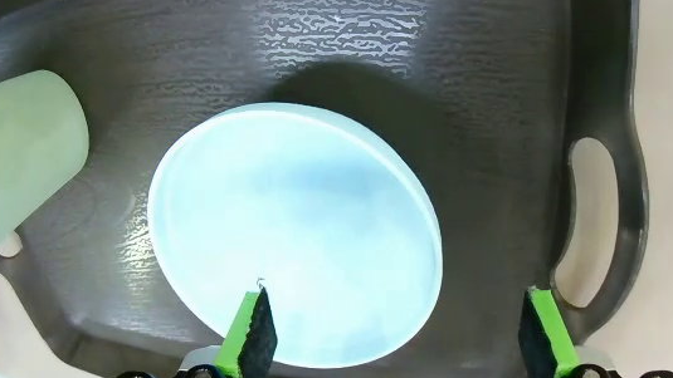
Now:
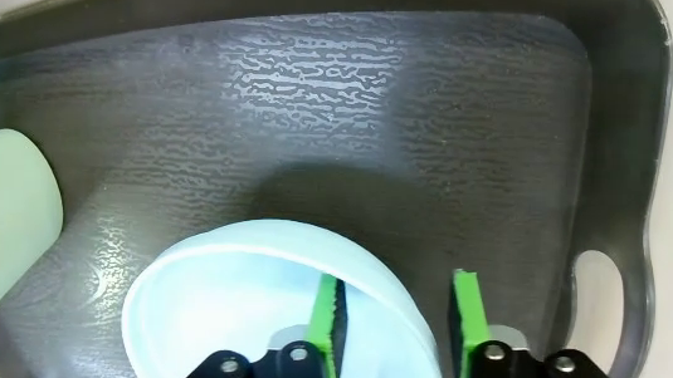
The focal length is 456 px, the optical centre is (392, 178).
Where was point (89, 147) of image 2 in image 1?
[124, 68]
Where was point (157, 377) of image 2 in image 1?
[180, 265]
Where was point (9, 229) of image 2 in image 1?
[47, 145]
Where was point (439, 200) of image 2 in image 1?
[439, 91]
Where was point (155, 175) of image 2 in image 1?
[183, 86]
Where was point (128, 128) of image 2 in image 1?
[160, 46]
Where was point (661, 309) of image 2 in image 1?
[663, 211]
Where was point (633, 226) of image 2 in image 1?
[618, 108]
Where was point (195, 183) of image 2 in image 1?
[220, 90]
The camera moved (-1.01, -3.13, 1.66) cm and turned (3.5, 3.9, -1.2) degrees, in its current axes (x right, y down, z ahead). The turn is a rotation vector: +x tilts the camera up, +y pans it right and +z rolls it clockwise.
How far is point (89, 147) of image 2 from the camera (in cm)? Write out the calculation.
In image 1: (124, 68)
Lens distortion: too large to triangulate
Depth ≈ 16.7 cm
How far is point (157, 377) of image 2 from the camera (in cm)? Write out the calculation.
In image 1: (180, 265)
Lens distortion: too large to triangulate
Depth ≈ 14.6 cm
